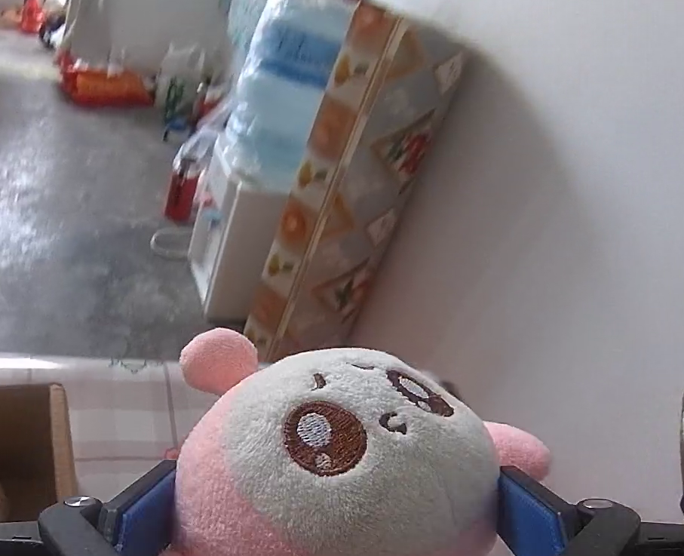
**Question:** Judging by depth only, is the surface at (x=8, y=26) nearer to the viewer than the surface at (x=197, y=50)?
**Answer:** no

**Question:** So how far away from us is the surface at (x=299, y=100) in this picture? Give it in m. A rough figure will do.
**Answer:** about 1.0 m

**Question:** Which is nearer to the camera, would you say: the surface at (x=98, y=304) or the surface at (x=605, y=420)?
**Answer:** the surface at (x=605, y=420)

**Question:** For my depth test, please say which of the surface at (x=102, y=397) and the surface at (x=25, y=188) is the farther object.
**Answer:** the surface at (x=25, y=188)

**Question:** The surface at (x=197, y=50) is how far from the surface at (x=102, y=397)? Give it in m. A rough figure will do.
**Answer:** about 2.0 m

